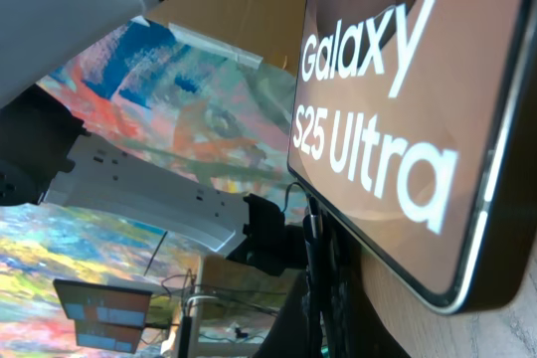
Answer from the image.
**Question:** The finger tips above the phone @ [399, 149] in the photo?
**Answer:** no

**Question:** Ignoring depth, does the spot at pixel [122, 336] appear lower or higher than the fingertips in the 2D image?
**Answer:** lower

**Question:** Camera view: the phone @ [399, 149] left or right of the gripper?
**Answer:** right

